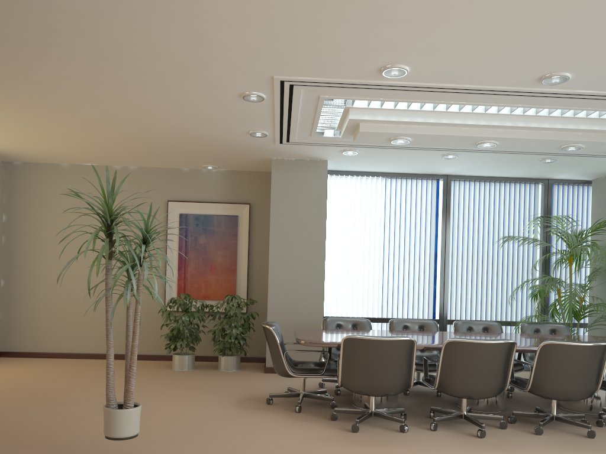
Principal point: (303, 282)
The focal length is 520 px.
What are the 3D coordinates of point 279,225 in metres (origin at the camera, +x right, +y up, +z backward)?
(-0.34, 0.81, -7.37)

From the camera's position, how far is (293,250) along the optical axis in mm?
7380

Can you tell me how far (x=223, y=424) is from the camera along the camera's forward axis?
15.3 ft

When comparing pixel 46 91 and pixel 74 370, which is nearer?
pixel 46 91

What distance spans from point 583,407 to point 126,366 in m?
4.65

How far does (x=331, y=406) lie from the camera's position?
17.6 ft

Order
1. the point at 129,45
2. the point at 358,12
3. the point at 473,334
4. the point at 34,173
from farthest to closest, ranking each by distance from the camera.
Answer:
the point at 34,173
the point at 473,334
the point at 129,45
the point at 358,12

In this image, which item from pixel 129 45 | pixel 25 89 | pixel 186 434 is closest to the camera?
pixel 129 45

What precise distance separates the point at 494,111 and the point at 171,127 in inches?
139

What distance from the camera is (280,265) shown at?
737cm

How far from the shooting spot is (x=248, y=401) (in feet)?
18.5

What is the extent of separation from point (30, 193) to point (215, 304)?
3.47m

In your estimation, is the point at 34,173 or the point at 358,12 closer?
the point at 358,12

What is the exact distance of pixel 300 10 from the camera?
335cm

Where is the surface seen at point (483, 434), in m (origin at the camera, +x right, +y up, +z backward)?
(1.55, -1.31, -4.49)

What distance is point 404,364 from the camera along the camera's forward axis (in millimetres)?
4521

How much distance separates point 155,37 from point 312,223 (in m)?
3.92

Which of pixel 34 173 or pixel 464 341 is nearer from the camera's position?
pixel 464 341

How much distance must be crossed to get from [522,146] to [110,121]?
4575mm

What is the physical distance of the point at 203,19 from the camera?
350 cm

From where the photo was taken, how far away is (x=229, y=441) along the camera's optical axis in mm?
4183

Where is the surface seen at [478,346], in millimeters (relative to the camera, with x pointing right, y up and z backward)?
(1484, -539, -4414)

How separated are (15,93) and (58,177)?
3.27 meters
